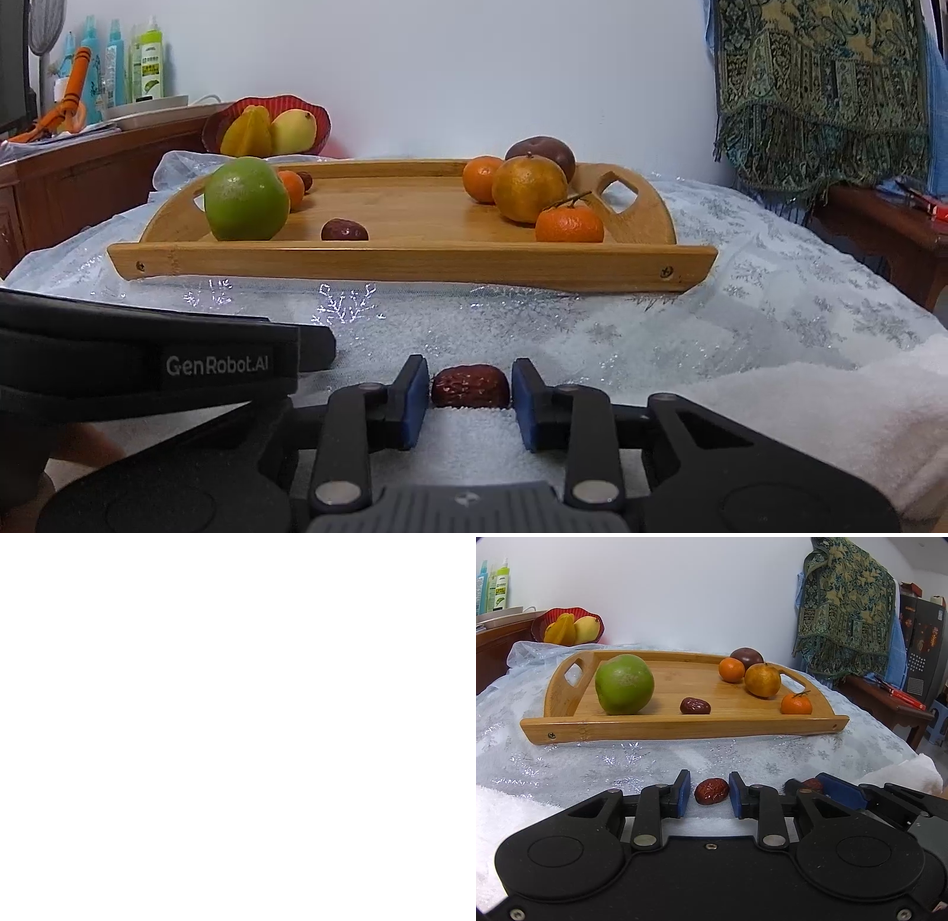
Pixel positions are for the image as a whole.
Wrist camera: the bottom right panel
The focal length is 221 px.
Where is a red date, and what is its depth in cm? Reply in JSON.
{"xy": [711, 790], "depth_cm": 13.8}
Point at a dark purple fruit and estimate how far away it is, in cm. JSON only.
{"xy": [746, 655], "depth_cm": 36.6}
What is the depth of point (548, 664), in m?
0.329
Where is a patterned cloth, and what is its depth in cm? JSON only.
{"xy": [844, 610], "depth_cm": 66.1}
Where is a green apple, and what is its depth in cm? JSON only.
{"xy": [624, 684], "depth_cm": 17.2}
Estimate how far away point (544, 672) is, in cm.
29.7
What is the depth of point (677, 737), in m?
0.189
